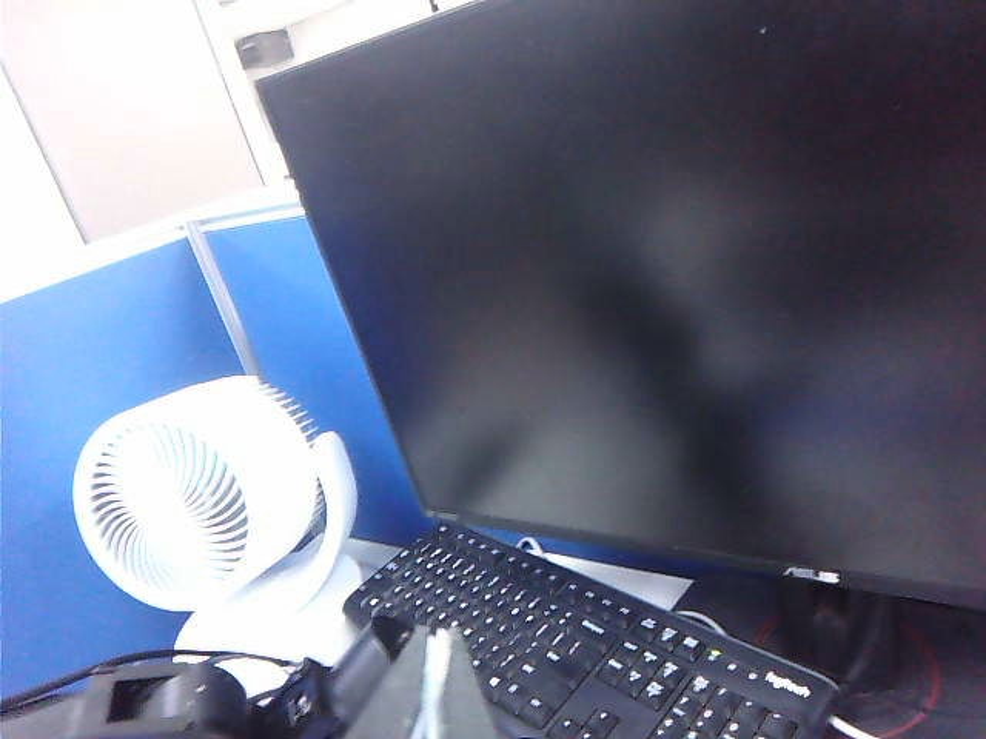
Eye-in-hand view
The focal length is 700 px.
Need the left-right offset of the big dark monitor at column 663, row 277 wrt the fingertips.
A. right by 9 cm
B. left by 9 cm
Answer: A
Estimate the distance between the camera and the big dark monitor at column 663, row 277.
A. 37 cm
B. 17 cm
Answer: A
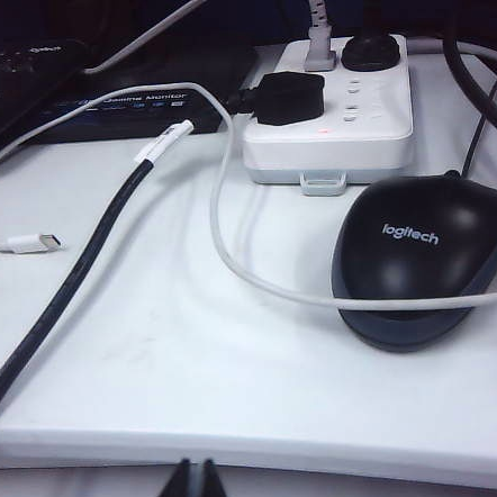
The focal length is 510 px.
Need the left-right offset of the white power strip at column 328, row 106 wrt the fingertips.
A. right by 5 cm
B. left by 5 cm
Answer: A
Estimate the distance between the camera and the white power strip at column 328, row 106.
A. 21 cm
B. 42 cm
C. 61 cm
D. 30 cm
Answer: D
